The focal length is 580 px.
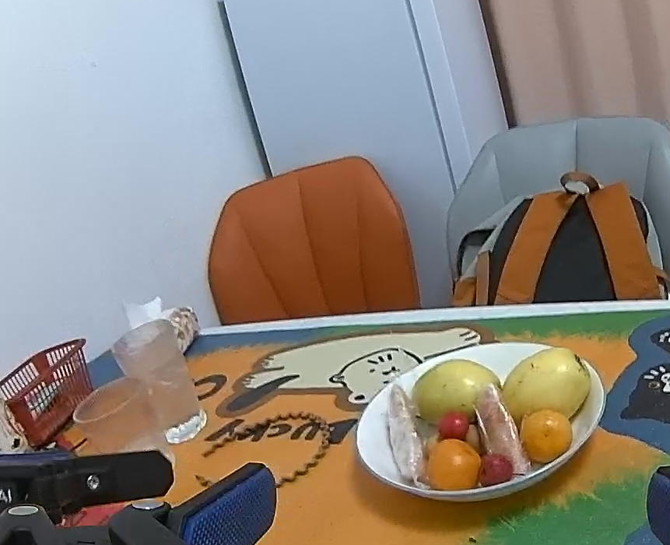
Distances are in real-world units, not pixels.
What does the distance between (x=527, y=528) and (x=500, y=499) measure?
1.54 inches

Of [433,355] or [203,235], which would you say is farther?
[203,235]

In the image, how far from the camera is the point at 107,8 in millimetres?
1129

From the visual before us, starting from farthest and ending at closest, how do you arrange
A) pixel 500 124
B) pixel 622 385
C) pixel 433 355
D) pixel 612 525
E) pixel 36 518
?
pixel 500 124, pixel 433 355, pixel 622 385, pixel 612 525, pixel 36 518

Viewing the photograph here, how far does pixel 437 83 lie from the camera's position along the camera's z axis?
1237 mm

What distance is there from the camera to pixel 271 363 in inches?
30.11

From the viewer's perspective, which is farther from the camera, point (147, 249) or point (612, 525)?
point (147, 249)

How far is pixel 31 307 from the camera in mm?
970

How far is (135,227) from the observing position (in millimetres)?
1196

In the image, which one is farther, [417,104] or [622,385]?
[417,104]

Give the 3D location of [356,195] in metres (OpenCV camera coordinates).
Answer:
(0.047, -0.177, 1.323)

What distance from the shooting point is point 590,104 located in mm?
1506

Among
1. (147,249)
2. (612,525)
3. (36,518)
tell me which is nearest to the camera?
(36,518)

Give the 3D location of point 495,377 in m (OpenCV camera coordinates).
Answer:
(0.131, 0.087, 0.460)

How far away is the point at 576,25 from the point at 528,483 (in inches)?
57.53

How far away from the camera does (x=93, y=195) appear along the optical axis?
110.9cm

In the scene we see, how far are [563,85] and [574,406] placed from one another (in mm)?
1371

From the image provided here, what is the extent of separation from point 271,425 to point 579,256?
54.8 centimetres

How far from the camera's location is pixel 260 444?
58.0 cm

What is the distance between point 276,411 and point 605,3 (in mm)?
1407

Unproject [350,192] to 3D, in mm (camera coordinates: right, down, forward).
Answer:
(33, -183, 1333)

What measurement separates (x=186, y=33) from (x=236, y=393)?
3.276 feet

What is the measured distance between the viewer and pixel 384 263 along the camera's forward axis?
4.262 feet
